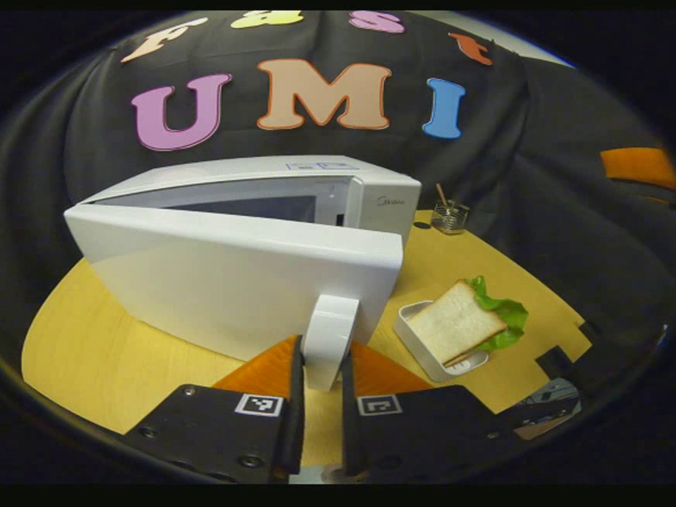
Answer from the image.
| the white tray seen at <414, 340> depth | 11.6 inches. |
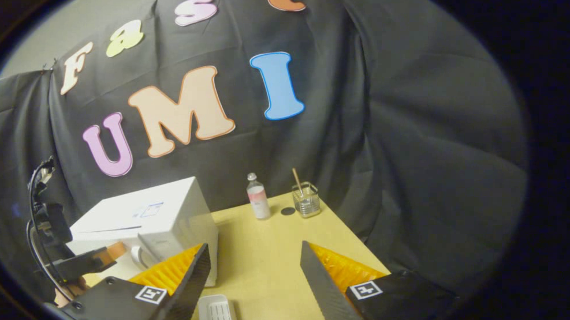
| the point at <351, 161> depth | 32.2 inches. |
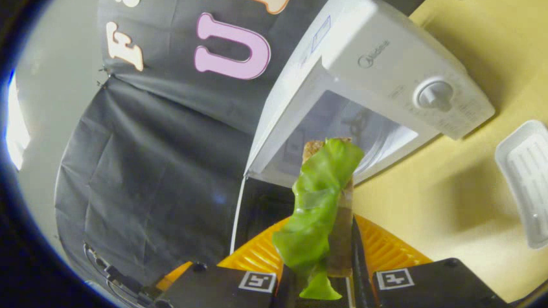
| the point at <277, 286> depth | 2.8 inches. |
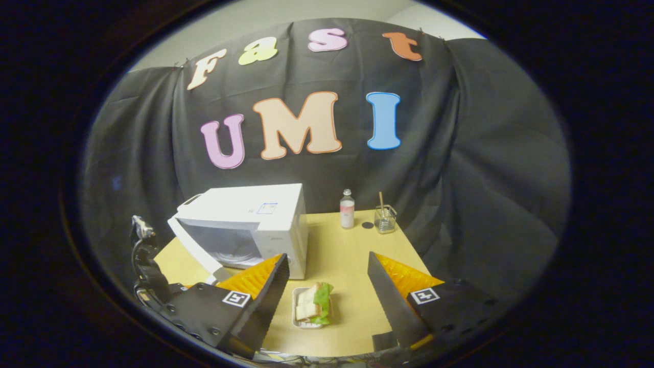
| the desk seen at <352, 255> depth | 20.7 inches. |
